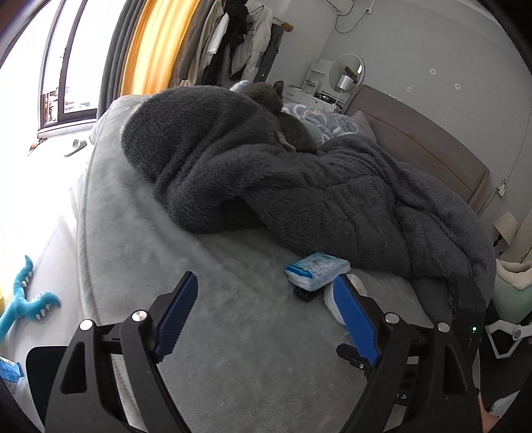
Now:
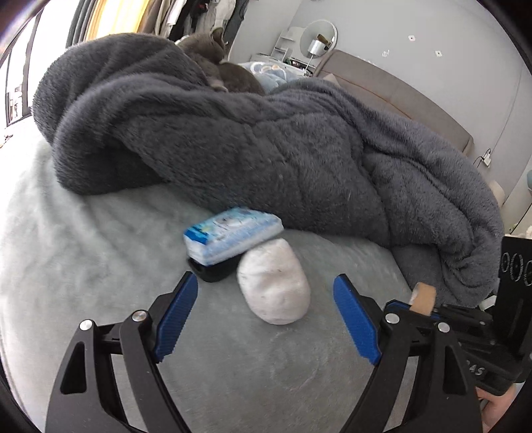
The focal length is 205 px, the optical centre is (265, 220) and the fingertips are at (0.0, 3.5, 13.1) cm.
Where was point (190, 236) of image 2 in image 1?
[296, 272]
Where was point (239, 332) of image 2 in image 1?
[325, 332]
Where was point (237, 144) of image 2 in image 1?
[321, 209]
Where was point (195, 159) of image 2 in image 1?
[301, 221]
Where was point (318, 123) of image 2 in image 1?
[366, 187]
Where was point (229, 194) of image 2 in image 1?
[316, 244]
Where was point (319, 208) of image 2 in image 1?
[366, 252]
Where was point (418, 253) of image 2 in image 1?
[431, 284]
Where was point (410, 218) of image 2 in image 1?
[426, 258]
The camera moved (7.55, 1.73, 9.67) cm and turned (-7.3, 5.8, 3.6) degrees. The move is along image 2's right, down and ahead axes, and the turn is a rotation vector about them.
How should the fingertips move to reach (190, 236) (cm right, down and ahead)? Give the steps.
Match in image 1: (296, 272)
Lens distortion: small
Corrected for the turn = (296, 272) rotated by (7.3, -5.8, -3.6) degrees = (277, 243)
Shift in x = 277 - 190 = 87 px
Pixels from centre = 277 - 265 = 12 px
Depth = (focal length * move right - pixels from centre * move ahead) / shift = (205 * 7.55 - 12 * 9.67) / 87 = (1547.75 - 116.04) / 87 = 1431.71 / 87 = 16.5 cm
Right of the camera ~ -6.2 cm
Down from the camera ~ 1.3 cm
From the fingertips = (right, down, depth) - fingertips = (-6.2, 1.3, 16.5) - (0.0, 3.5, 13.1) = (-6.2, -2.2, 3.4) cm
Between the fingers? no
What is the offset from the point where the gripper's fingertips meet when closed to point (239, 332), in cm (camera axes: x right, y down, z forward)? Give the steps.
Match in image 1: (325, 332)
Lens distortion: too large to triangulate
Depth by eye ~ 13.2 cm
Right of the camera ~ -1.8 cm
Down from the camera ~ 8.1 cm
From the fingertips = (right, down, depth) - fingertips = (-1.8, 8.1, 13.2) - (0.0, 3.5, 13.1) = (-1.8, 4.6, 0.1) cm
Between the fingers? no
